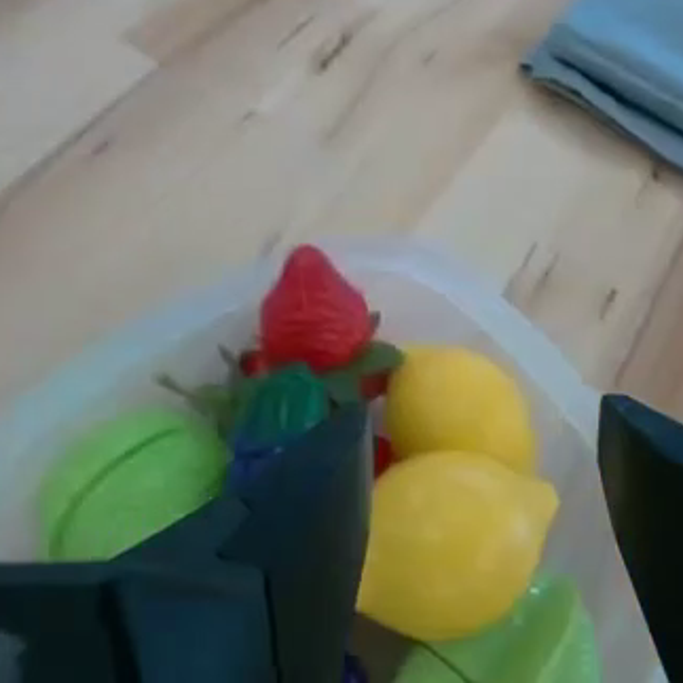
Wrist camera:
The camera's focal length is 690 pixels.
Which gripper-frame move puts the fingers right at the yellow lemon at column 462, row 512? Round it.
0.00m left, 0.04m down and 0.04m forward
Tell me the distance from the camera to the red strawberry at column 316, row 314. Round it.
0.19m
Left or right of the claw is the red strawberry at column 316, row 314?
left
